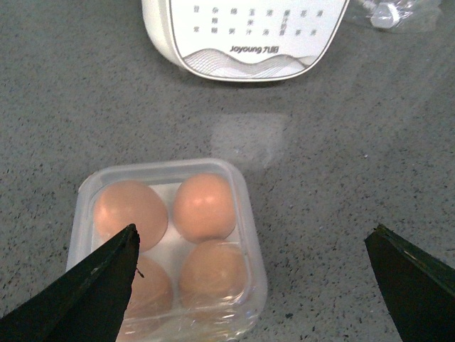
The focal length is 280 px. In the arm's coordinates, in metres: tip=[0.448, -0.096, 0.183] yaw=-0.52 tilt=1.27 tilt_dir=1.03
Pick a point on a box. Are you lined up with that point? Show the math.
Box: at (179, 325)
Spot straight below the gripper: (237, 291)
Gap right in the image ≈ -0.029 m
Gap up in the image ≈ -0.012 m
Image right, in the arm's axes = (cos(yaw), sin(yaw)) = (cos(-0.52), sin(-0.52)) = (0.868, -0.497)
Image up, in the arm's axes = (-sin(yaw), cos(yaw)) = (0.497, 0.868)
Move = gap right × image right + gap up × image up = -0.029 × (0.868, -0.497) + (-0.012) × (0.497, 0.868) = (-0.031, 0.004) m
Goal = tip + move = (0.448, -0.096) + (-0.031, 0.004) = (0.417, -0.092) m
Length of the move = √((-0.031)² + 0.004²) = 0.031 m
Lined up (within 0.02 m)? 0.031 ≥ 0.02, so no
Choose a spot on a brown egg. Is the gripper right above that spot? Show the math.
Brown egg: at (126, 202)
Spot straight below the gripper: (237, 291)
Gap right in the image ≈ -0.062 m
Gap up in the image ≈ 0.042 m
Image right, in the arm's axes = (cos(yaw), sin(yaw)) = (cos(-0.52), sin(-0.52)) = (0.868, -0.497)
Image up, in the arm's axes = (-sin(yaw), cos(yaw)) = (0.497, 0.868)
Move = gap right × image right + gap up × image up = -0.062 × (0.868, -0.497) + 0.042 × (0.497, 0.868) = (-0.033, 0.067) m
Goal = tip + move = (0.448, -0.096) + (-0.033, 0.067) = (0.415, -0.029) m
Length of the move = √((-0.033)² + 0.067²) = 0.075 m
Lined up (within 0.02 m)? 0.075 ≥ 0.02, so no
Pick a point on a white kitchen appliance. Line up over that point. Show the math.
White kitchen appliance: at (253, 40)
Spot straight below the gripper: (237, 291)
Gap right in the image ≈ 0.016 m
Gap up in the image ≈ 0.210 m
Image right, in the arm's axes = (cos(yaw), sin(yaw)) = (cos(-0.52), sin(-0.52)) = (0.868, -0.497)
Image up, in the arm's axes = (-sin(yaw), cos(yaw)) = (0.497, 0.868)
Move = gap right × image right + gap up × image up = 0.016 × (0.868, -0.497) + 0.210 × (0.497, 0.868) = (0.118, 0.174) m
Goal = tip + move = (0.448, -0.096) + (0.118, 0.174) = (0.566, 0.078) m
Length of the move = √(0.118² + 0.174²) = 0.210 m
Lined up before moving (within 0.02 m)? 0.210 ≥ 0.02, so no
